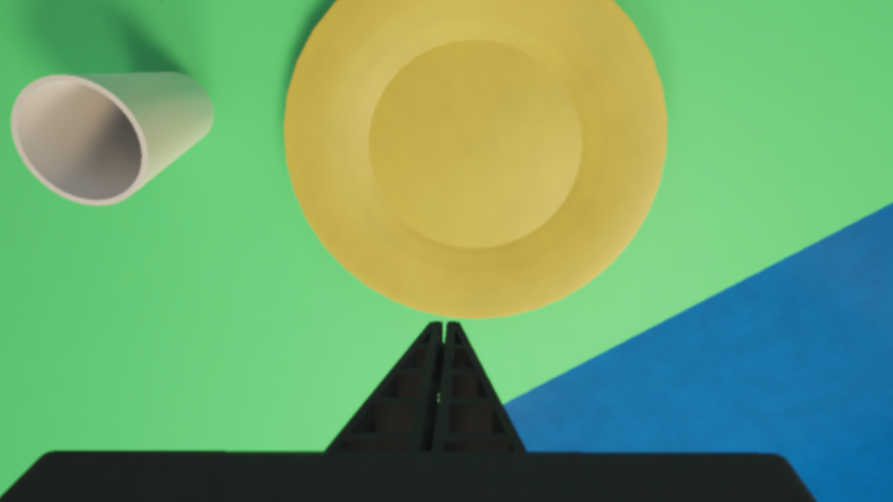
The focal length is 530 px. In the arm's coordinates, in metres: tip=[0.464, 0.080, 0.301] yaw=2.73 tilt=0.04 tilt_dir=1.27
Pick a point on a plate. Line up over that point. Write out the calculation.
Plate: pixel (475, 131)
Going straight down, the gripper lands at: (464, 137)
Offset right in the image ≈ 0.009 m
Offset up in the image ≈ 0.005 m
Image right, in the arm's axes = (cos(yaw), sin(yaw)) = (cos(2.73), sin(2.73)) = (-0.916, 0.400)
Image up, in the arm's axes = (-sin(yaw), cos(yaw)) = (-0.400, -0.916)
Move = offset right × image right + offset up × image up = 0.009 × (-0.916, 0.400) + 0.005 × (-0.400, -0.916) = (-0.010, -0.001) m
New position = tip + move = (0.464, 0.080) + (-0.010, -0.001) = (0.454, 0.079) m
Distance to move = √((-0.010)² + (-0.001)²) = 0.010 m
Lined up before the move (within 0.02 m)? 0.010 < 0.02, so yes
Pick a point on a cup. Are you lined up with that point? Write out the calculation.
Cup: pixel (99, 133)
Going straight down, the gripper lands at: (464, 137)
Offset right in the image ≈ -0.224 m
Offset up in the image ≈ 0.015 m
Image right, in the arm's axes = (cos(yaw), sin(yaw)) = (cos(2.73), sin(2.73)) = (-0.916, 0.400)
Image up, in the arm's axes = (-sin(yaw), cos(yaw)) = (-0.400, -0.916)
Move = offset right × image right + offset up × image up = -0.224 × (-0.916, 0.400) + 0.015 × (-0.400, -0.916) = (0.199, -0.103) m
New position = tip + move = (0.464, 0.080) + (0.199, -0.103) = (0.663, -0.023) m
Distance to move = √(0.199² + (-0.103)²) = 0.224 m
Lined up (within 0.02 m)? 0.224 ≥ 0.02, so no
